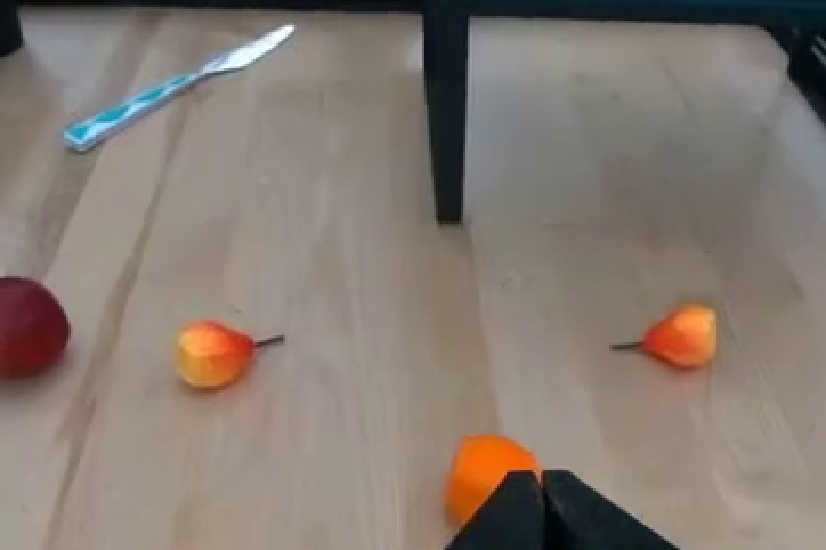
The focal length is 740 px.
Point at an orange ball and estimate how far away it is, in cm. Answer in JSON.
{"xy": [489, 459], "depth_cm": 29.2}
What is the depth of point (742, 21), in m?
0.369
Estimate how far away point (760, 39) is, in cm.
66.7
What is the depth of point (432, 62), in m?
0.555
